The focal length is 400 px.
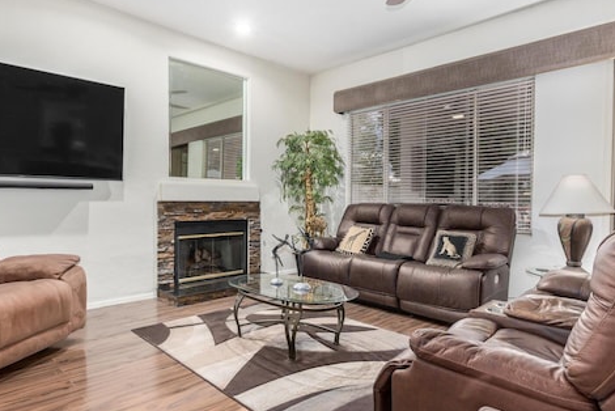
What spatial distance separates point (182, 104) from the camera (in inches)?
183

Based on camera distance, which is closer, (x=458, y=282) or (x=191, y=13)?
(x=458, y=282)

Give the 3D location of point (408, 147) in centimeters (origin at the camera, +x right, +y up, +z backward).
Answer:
(121, 70, -482)

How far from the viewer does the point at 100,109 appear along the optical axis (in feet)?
12.3

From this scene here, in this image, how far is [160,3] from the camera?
380cm

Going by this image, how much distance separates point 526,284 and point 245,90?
153 inches

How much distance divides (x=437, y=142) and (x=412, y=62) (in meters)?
1.00

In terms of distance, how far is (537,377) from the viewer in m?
1.16

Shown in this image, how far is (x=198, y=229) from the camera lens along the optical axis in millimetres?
4576

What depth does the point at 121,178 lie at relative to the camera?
3883mm

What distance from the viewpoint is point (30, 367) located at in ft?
8.20

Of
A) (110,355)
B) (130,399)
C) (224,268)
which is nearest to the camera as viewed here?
(130,399)

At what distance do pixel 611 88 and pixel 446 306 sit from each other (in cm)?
228

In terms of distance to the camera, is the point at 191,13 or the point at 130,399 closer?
the point at 130,399

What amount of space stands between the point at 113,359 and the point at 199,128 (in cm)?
291

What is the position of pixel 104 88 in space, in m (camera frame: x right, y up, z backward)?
(-1.88, 1.08, -3.76)

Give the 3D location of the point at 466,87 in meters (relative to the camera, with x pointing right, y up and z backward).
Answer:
(1.64, 1.22, -4.18)

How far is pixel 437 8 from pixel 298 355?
3338mm

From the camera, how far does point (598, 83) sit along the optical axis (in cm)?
343

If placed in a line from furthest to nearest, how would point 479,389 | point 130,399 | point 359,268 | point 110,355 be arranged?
1. point 359,268
2. point 110,355
3. point 130,399
4. point 479,389

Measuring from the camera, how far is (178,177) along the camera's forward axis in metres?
4.52

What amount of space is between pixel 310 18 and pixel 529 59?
2.12 meters
